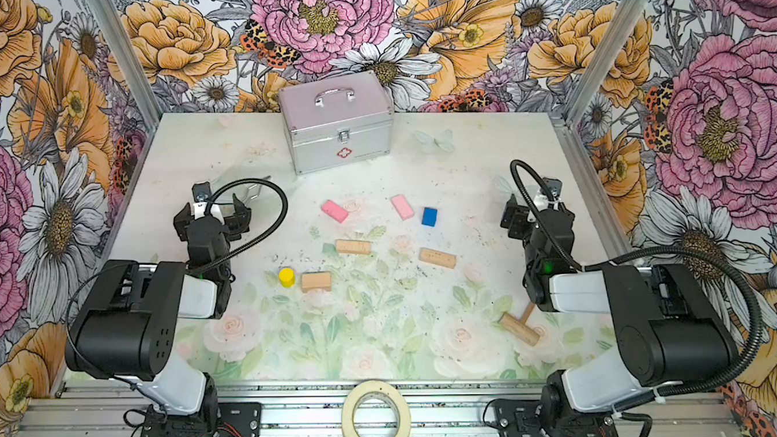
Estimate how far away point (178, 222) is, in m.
0.841
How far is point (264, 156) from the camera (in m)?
1.139
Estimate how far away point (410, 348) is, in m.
0.845
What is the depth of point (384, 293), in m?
0.910
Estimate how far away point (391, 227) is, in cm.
101.0
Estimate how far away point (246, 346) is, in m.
0.838
